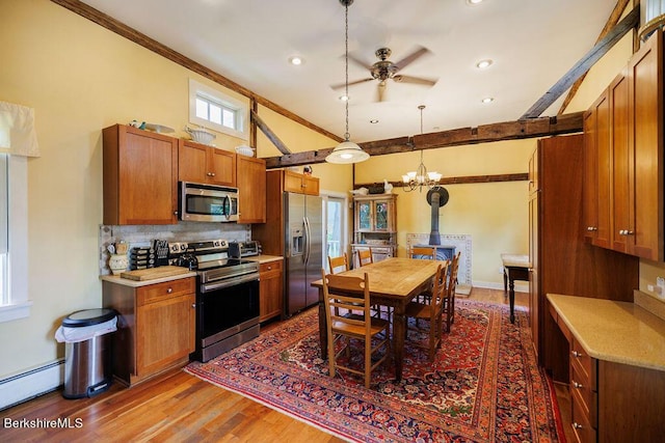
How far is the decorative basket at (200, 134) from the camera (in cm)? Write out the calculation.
Endpoints: (185, 130), (215, 139)
Real size ~ 37.1 cm
Apparent size = sqrt((215 - 185)**2 + (139 - 130)**2) = 31 px
Focal length ~ 290 px
Distance = focal length * real size / apparent size = 290 * 37.1 / 31 = 347.1 cm
